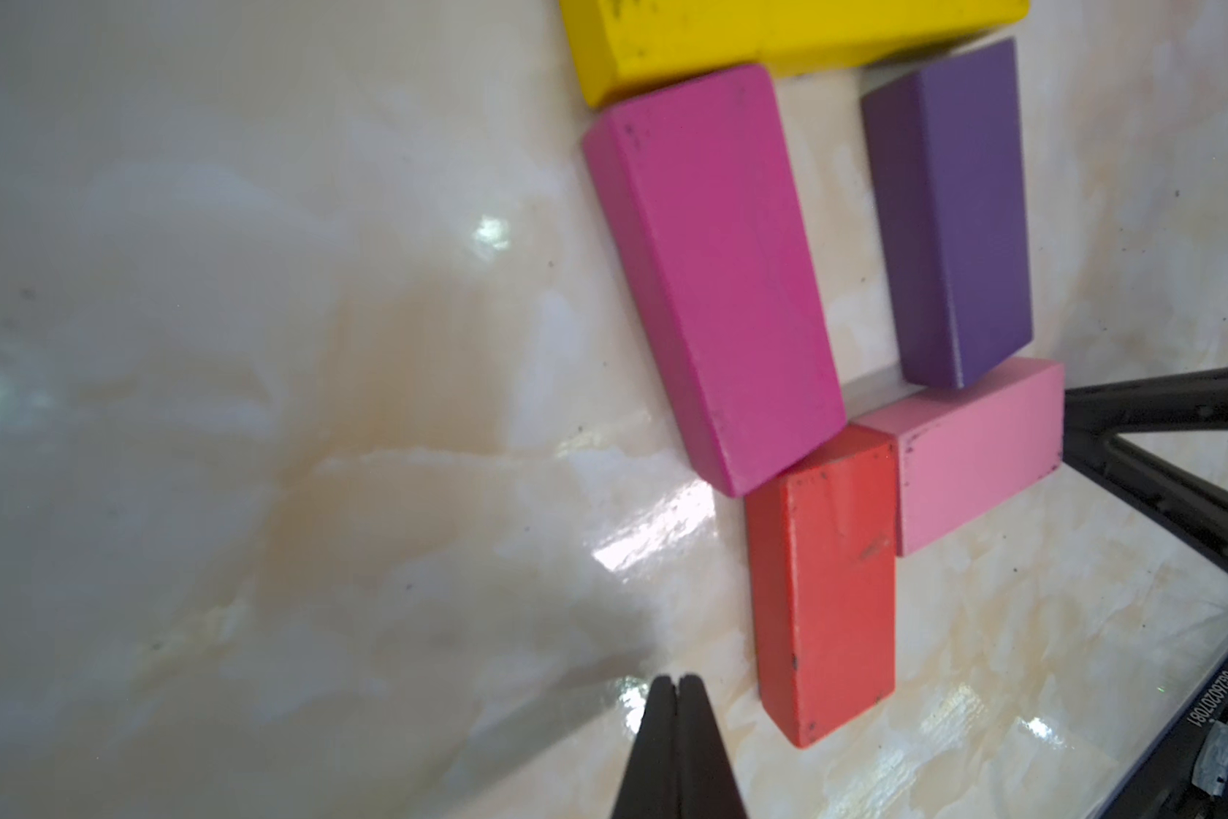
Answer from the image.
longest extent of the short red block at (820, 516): 6 centimetres
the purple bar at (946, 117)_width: 3 centimetres
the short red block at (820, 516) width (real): 3 centimetres
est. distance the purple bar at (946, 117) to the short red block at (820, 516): 7 centimetres
